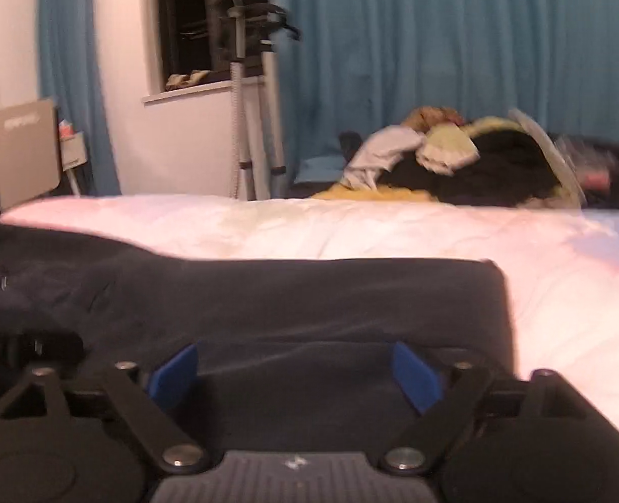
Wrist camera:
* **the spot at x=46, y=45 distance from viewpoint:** 135.6 cm.
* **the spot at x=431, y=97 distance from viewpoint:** 128.4 cm.
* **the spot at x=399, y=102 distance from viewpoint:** 131.5 cm.
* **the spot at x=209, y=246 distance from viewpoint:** 39.5 cm.
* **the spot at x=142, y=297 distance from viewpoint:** 23.3 cm.
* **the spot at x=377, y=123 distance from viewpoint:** 135.4 cm.
